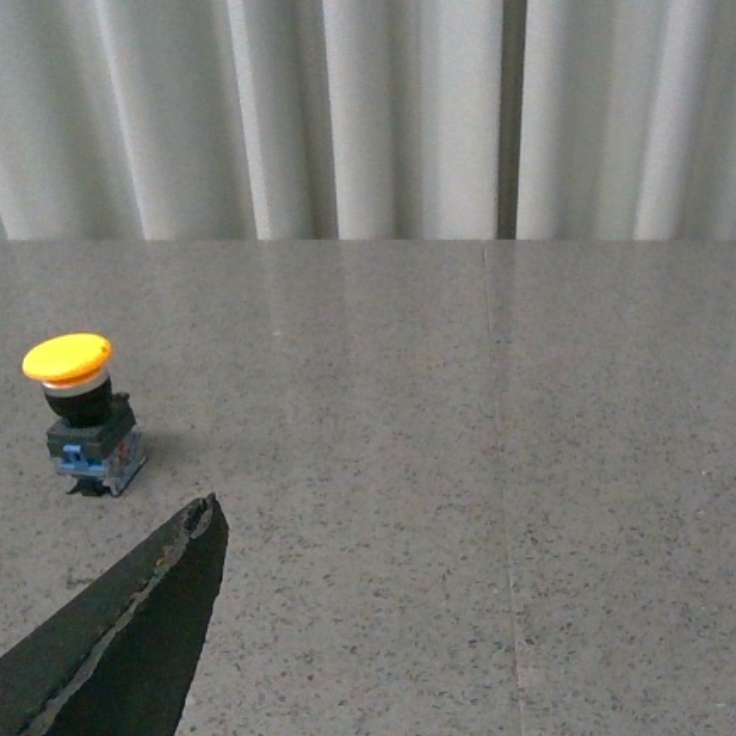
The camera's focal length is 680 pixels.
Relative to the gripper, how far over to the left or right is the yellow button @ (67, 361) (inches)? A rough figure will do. Left: 7 in
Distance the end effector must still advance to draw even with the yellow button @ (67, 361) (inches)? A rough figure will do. 8 in
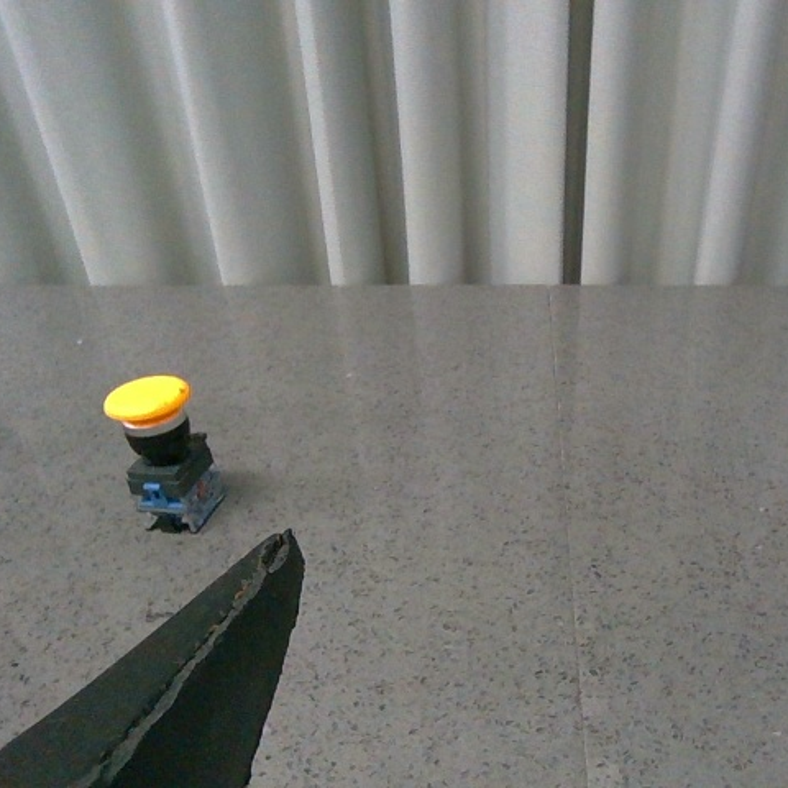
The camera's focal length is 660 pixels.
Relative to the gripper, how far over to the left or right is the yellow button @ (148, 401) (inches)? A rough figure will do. Left: 7 in
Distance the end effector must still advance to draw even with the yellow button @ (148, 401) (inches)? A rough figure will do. 8 in
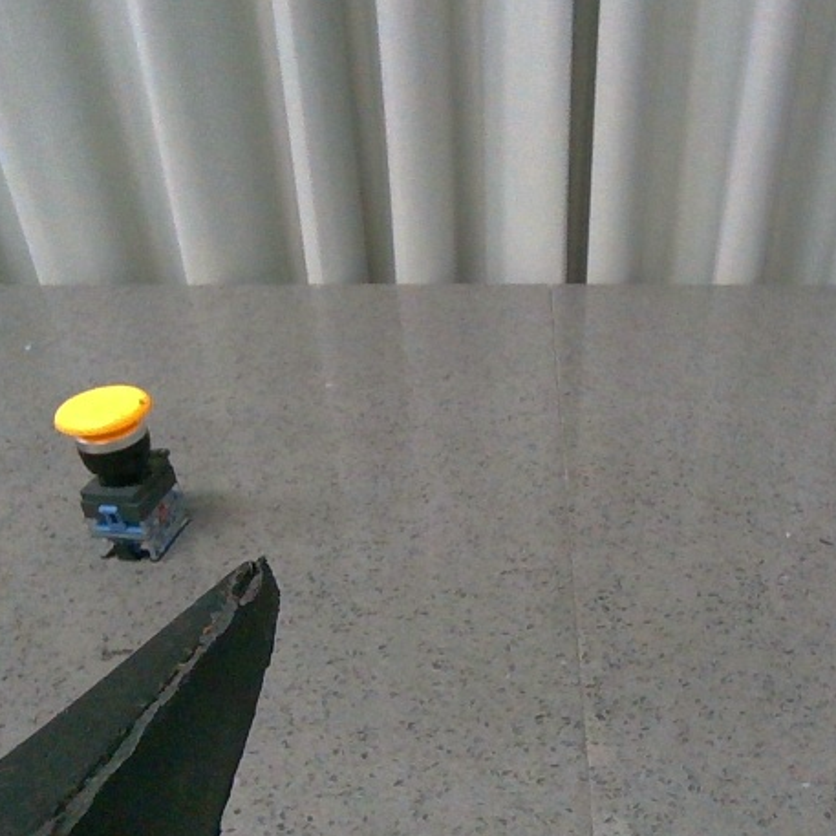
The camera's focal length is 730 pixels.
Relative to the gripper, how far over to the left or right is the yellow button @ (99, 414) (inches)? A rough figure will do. Left: 7 in
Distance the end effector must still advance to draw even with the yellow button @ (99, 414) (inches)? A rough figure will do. 8 in
